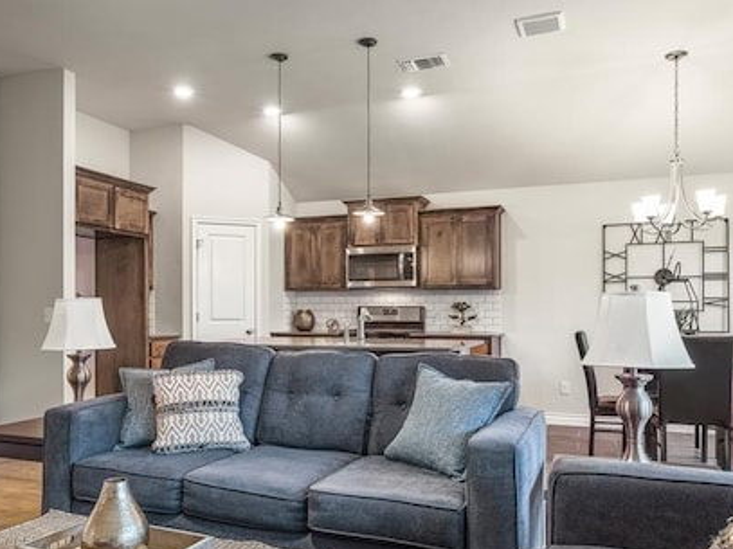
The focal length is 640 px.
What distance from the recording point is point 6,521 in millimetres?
3292

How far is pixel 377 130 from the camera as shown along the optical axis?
6332 mm

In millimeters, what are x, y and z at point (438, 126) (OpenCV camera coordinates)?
(659, -1371, 6177)

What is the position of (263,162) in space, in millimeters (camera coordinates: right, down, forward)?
(-1139, -1219, 7093)

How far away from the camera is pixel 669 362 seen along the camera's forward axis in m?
2.27

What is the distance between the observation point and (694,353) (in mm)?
4132

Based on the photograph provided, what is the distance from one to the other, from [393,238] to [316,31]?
2946mm

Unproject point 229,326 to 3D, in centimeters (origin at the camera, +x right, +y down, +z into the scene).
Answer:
(-145, 56, 671)

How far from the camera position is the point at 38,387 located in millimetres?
4880

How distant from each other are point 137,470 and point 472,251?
476cm

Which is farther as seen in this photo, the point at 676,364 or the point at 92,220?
the point at 92,220

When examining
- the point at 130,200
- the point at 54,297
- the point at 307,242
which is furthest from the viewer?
the point at 307,242

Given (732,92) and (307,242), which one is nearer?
(732,92)

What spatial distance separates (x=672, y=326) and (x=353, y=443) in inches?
56.2

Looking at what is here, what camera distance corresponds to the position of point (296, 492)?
2.40 meters

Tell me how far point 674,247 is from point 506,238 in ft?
5.15

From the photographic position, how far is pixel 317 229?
24.1 ft

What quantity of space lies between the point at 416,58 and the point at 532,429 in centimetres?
321

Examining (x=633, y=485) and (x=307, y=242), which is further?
(x=307, y=242)

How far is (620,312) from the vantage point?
2.34m

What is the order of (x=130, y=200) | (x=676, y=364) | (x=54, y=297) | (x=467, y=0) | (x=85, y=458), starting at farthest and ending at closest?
(x=130, y=200), (x=54, y=297), (x=467, y=0), (x=85, y=458), (x=676, y=364)

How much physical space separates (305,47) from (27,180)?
2.44m

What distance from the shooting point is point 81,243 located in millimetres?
6148
